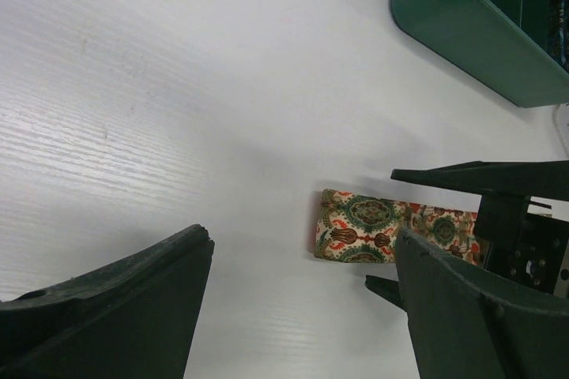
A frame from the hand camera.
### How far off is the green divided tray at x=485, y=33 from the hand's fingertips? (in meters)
0.274 meters

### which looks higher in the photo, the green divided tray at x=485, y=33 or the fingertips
the green divided tray at x=485, y=33

